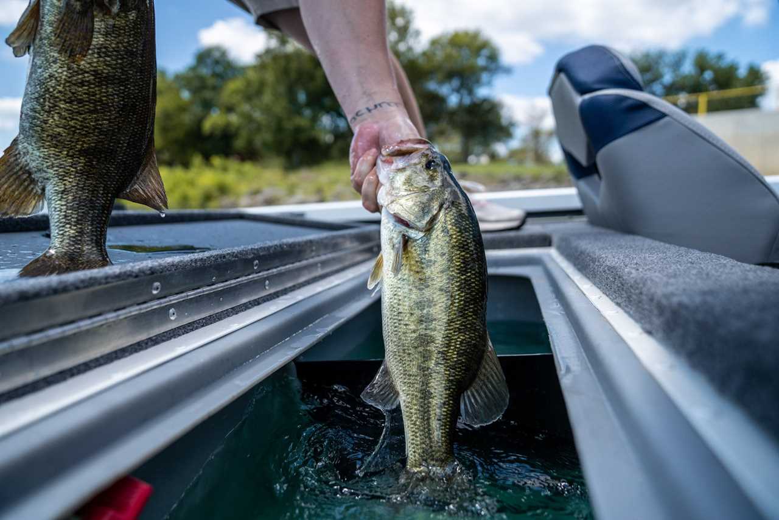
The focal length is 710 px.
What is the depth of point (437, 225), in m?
0.83
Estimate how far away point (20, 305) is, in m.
0.63
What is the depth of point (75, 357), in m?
0.66
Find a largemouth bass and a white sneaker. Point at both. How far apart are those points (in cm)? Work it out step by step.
Largemouth bass: at (433, 309), depth ≈ 80.8 cm
White sneaker: at (493, 211), depth ≈ 151.9 cm
Gap across the image ≈ 23.5 cm
Depth gap = 151.9 - 80.8 = 71.1 cm
Distance = √(gap across the image² + depth gap²) = √(23.5² + 71.1²) = 74.9 cm
